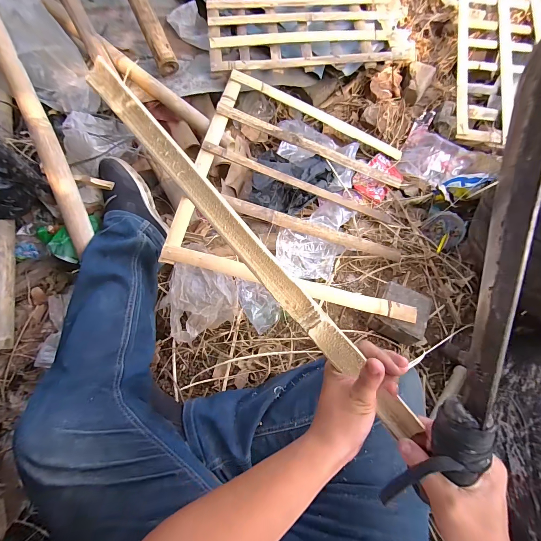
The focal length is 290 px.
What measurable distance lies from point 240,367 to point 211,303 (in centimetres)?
15.2

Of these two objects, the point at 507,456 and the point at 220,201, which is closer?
the point at 220,201

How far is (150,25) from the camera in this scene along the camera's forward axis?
78.8 centimetres

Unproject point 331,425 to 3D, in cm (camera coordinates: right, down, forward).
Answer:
(5.9, 15.0, 28.2)

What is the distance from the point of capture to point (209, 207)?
12.53 inches

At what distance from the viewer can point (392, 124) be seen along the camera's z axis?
89.3 centimetres

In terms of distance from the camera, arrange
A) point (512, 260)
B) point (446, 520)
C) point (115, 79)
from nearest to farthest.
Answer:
point (512, 260) → point (446, 520) → point (115, 79)

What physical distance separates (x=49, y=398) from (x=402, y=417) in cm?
46.3

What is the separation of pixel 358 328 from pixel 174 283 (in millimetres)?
418

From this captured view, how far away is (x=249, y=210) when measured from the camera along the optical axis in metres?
0.646

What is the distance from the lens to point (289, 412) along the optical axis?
1.705 feet

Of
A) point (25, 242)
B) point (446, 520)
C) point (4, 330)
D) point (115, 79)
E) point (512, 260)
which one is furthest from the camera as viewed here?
point (25, 242)

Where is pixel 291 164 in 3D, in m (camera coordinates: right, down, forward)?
(0.057, -0.288, 0.796)

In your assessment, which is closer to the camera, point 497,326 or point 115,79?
point 497,326

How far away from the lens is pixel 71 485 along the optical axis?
1.211ft

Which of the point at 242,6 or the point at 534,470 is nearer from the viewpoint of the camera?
the point at 534,470

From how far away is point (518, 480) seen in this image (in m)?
0.435

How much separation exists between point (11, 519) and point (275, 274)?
0.657m

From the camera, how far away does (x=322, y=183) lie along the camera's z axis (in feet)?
2.558

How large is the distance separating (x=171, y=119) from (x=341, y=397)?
2.723 feet

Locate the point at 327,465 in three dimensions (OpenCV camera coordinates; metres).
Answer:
(0.055, 0.186, 0.279)

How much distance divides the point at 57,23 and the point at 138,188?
57.3 centimetres

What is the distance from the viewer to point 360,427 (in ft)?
0.897
